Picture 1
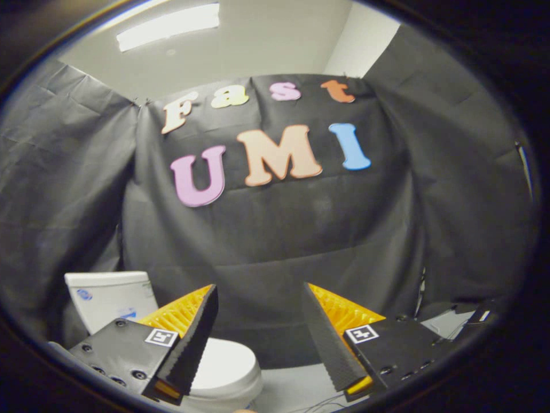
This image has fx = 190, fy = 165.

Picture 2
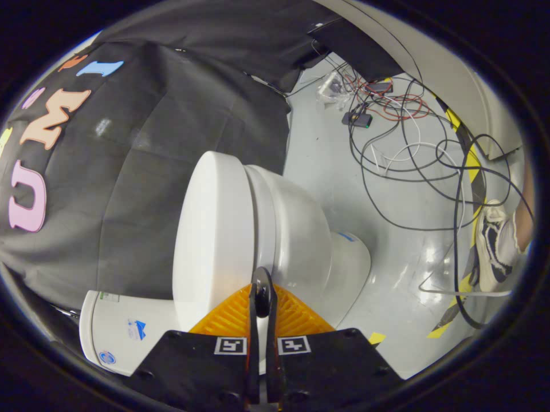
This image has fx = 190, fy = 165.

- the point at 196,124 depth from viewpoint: 69 cm.
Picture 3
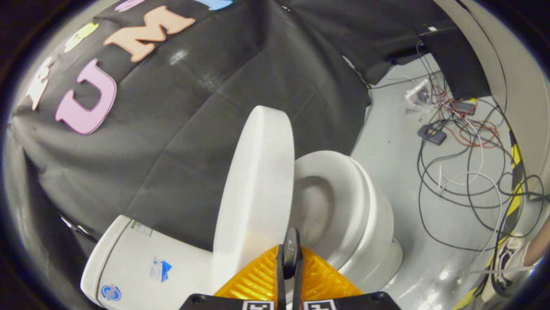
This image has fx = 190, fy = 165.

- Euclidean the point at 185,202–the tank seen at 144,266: 39 cm.
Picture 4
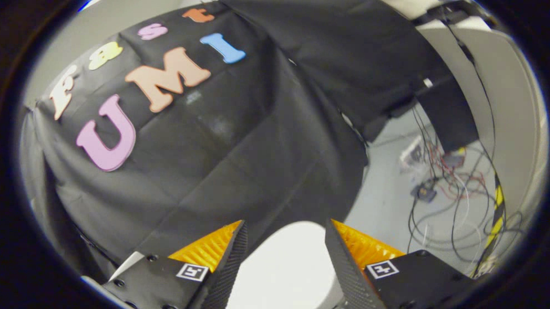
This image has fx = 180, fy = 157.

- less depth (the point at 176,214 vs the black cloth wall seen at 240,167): The point at 176,214.
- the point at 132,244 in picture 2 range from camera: 52 cm.
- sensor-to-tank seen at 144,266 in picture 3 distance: 26 cm.
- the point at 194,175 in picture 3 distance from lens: 67 cm.
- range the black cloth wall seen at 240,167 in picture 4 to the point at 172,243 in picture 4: 47 cm.
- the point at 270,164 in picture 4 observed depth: 82 cm.
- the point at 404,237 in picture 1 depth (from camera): 72 cm.
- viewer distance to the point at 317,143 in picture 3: 88 cm.
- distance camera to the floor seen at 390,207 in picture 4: 63 cm.
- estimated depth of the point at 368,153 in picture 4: 115 cm.
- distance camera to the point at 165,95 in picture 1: 105 cm.
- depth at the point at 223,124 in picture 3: 72 cm.
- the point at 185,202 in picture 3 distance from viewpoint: 65 cm.
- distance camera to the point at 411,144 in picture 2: 36 cm.
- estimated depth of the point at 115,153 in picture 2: 48 cm.
